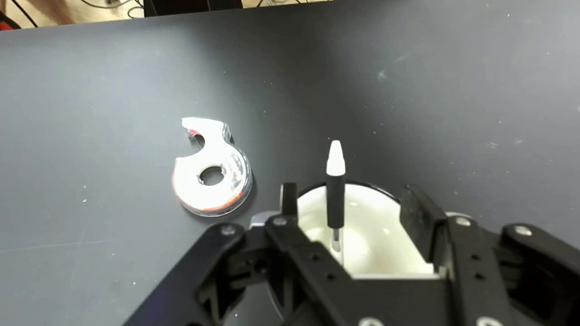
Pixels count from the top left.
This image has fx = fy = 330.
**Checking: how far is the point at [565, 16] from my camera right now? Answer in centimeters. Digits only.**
40.9

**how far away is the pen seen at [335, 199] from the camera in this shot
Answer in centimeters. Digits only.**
18.6

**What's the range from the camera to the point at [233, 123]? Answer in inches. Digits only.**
12.5

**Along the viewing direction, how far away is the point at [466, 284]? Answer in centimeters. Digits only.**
8.3

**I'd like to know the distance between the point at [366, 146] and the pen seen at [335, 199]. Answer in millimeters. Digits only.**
142

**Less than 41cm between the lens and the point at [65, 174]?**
Yep.

